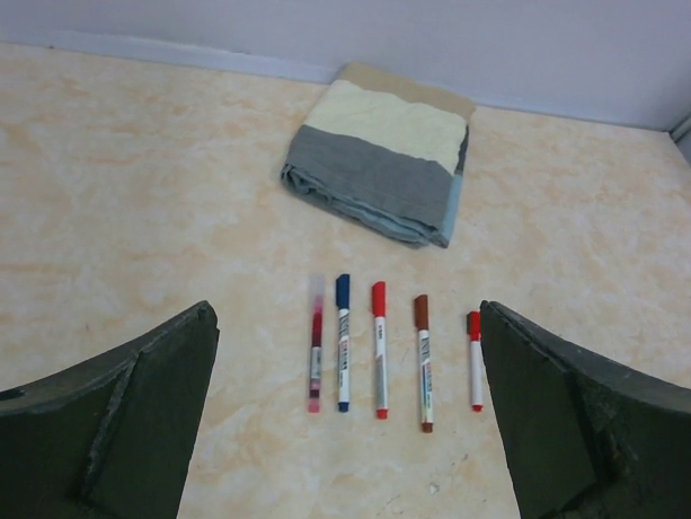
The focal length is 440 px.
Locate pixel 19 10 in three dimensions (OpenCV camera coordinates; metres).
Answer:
(-0.412, -0.314, 0.551)

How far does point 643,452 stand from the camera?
0.07 meters

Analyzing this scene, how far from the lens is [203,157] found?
0.52 m

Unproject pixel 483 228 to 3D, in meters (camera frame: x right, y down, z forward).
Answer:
(0.176, -0.040, 0.561)

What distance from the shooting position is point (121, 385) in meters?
0.09

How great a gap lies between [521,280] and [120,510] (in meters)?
0.51

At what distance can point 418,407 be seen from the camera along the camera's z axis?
0.42 m

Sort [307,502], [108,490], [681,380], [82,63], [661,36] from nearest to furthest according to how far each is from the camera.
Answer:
[108,490], [307,502], [681,380], [82,63], [661,36]

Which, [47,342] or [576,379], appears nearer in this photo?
[576,379]

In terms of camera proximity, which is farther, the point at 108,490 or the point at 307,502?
the point at 307,502

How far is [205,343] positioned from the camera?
0.14 m

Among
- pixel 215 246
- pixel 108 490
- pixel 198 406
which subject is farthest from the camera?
pixel 215 246

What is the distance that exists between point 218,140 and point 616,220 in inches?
22.20

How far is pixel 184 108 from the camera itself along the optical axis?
556mm

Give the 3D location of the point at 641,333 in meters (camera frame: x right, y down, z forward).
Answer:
(0.360, 0.090, 0.529)

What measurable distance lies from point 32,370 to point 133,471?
345mm

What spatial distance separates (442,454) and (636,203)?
516 millimetres

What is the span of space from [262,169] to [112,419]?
470 millimetres

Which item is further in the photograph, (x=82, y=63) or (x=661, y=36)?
(x=661, y=36)

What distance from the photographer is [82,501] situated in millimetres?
76

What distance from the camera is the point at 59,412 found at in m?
0.07

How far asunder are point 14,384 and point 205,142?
0.32 m

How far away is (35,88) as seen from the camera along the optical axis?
51.9 centimetres
